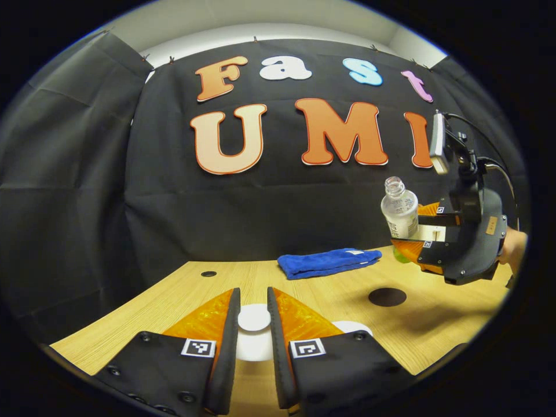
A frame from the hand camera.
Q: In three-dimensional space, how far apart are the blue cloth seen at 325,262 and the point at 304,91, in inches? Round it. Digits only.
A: 31
